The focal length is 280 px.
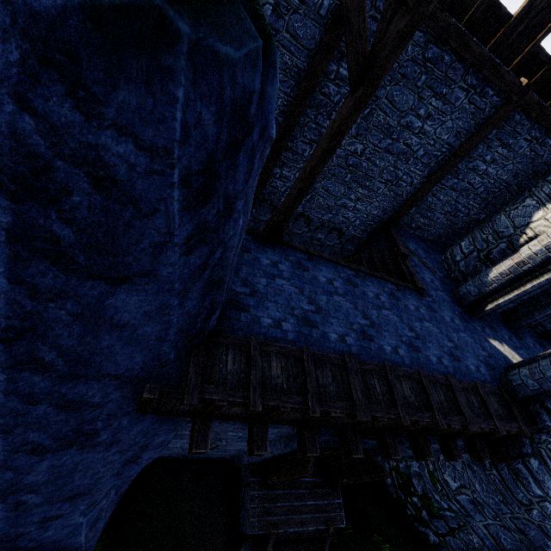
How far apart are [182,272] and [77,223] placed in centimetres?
110

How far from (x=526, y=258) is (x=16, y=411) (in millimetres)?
11087

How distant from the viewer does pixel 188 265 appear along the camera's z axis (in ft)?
10.2

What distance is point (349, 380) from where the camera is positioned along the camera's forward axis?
5055mm

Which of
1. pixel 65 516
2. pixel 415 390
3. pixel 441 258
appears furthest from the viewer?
pixel 441 258

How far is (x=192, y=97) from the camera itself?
2.21 m

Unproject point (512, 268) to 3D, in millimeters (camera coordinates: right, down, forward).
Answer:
(6901, -213, 8016)

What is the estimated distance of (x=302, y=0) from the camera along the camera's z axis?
5.85 meters

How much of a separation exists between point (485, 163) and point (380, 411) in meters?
8.65

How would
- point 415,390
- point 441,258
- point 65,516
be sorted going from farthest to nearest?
point 441,258
point 415,390
point 65,516

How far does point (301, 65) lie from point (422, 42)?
112 inches

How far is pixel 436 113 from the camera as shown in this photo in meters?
7.65

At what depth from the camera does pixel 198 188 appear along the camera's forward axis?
8.87 ft

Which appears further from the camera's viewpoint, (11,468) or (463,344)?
(463,344)

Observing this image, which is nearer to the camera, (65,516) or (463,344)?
(65,516)

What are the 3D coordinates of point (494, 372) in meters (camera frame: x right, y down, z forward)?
(6.07, 2.68, 7.63)

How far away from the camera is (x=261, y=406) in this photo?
3990 mm

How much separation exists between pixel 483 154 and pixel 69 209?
10887 mm

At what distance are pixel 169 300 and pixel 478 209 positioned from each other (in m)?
11.6

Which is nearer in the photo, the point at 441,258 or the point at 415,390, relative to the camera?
the point at 415,390

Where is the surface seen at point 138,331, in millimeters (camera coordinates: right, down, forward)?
(-1582, 650, 3174)

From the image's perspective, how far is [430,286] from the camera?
8.98 metres

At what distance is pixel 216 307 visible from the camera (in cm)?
409
